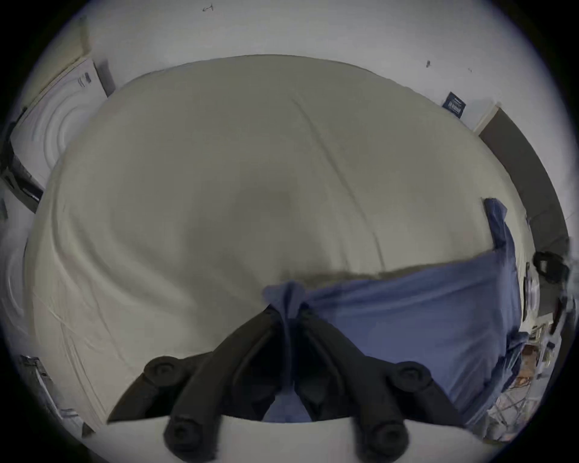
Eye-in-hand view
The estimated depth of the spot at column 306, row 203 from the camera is 14.8 centimetres.
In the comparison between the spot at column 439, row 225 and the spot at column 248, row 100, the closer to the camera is the spot at column 439, row 225.
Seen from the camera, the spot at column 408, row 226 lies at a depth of 15.2 centimetres.
